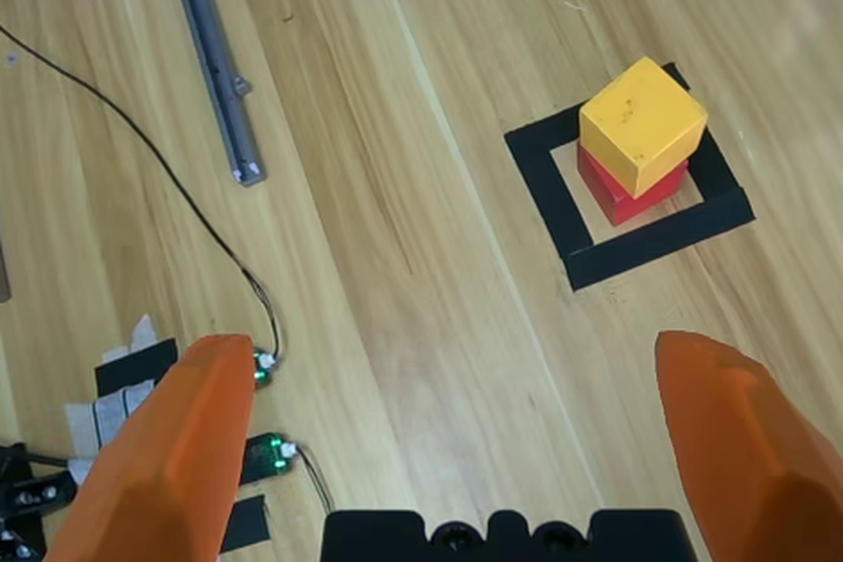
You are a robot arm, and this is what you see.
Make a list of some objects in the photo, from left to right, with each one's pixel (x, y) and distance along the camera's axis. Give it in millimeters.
red cube: [617, 205]; 354 mm
yellow cube: [644, 124]; 307 mm

